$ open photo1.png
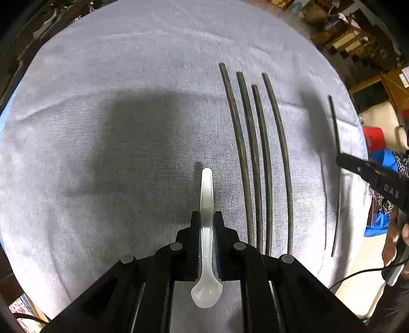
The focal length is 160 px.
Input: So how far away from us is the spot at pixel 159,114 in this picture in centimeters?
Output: 18.2 centimetres
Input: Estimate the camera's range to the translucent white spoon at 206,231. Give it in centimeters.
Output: 11.9 centimetres
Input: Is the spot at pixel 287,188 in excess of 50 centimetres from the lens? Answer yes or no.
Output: no
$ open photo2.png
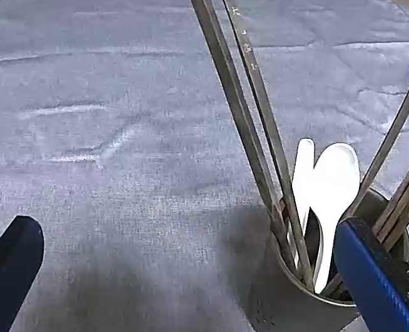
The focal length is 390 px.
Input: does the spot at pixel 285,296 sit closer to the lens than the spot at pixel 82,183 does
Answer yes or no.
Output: yes
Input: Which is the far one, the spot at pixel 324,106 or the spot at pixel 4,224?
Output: the spot at pixel 324,106
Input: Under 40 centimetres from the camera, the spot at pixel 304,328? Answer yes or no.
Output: yes
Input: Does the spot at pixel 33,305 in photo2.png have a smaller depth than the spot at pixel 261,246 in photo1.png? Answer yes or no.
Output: no
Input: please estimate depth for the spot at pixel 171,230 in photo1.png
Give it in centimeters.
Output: 17.6 centimetres
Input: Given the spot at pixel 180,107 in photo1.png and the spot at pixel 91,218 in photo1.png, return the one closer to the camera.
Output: the spot at pixel 91,218 in photo1.png
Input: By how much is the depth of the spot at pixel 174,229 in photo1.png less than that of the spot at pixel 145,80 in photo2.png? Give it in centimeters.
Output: 21.6 centimetres
